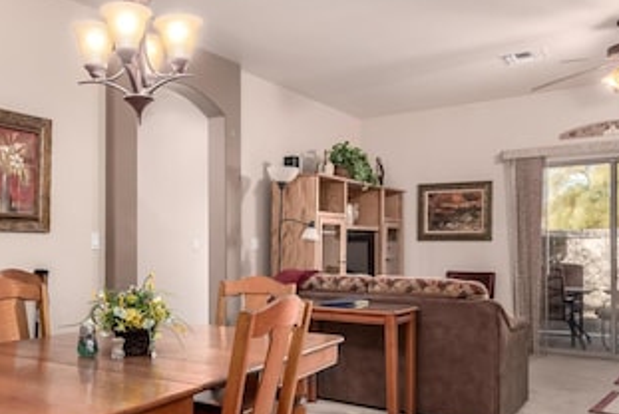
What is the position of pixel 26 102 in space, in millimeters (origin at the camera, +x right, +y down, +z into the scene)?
(-1731, -639, 3612)

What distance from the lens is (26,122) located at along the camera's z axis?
3567 mm

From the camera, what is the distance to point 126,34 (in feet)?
7.46

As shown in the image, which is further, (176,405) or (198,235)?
(198,235)

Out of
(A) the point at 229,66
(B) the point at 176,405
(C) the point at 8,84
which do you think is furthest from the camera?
(A) the point at 229,66

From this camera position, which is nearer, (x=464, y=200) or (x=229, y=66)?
(x=229, y=66)

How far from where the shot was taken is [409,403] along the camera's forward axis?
392cm

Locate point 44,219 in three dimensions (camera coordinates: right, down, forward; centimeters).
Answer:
(-166, 8, 366)

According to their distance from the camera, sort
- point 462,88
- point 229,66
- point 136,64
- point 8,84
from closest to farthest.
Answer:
point 136,64, point 8,84, point 229,66, point 462,88

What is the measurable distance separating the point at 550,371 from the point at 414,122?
3196 mm

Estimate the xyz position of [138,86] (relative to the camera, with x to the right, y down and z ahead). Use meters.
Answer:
(-0.71, -0.49, 2.49)

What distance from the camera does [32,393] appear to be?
1459mm

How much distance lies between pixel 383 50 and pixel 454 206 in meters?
2.62

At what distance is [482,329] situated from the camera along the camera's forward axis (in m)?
3.85

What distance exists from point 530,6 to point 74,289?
3559mm

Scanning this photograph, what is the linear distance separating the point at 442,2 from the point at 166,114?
9.01 feet

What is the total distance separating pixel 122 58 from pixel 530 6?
313 centimetres

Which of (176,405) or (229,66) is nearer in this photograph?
(176,405)

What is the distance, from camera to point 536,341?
6.86m

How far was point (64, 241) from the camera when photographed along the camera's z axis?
3.80 meters

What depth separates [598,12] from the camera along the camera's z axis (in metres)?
4.63

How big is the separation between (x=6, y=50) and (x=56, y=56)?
36 cm

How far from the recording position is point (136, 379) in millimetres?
1662
